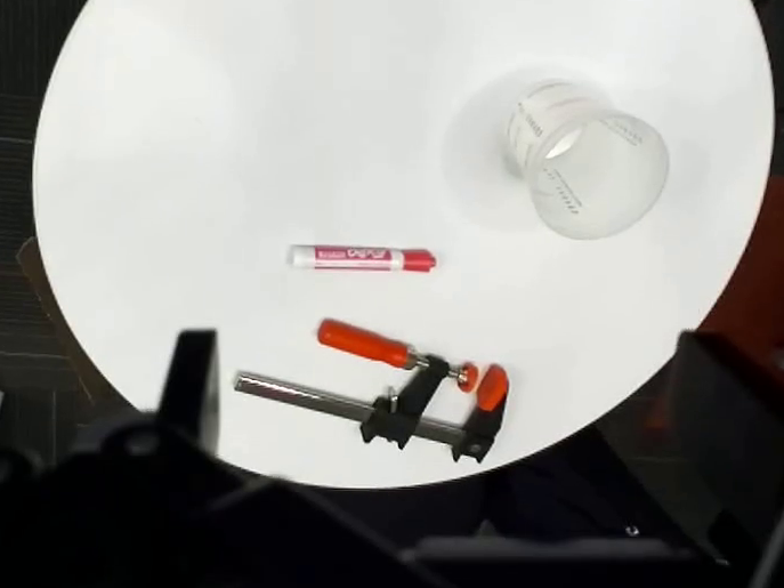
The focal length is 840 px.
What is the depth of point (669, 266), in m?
0.739
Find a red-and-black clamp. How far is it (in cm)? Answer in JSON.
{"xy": [393, 419], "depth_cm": 78.3}
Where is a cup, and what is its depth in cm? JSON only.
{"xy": [581, 161], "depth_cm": 60.2}
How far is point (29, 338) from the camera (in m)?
1.524
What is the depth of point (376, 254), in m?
0.709
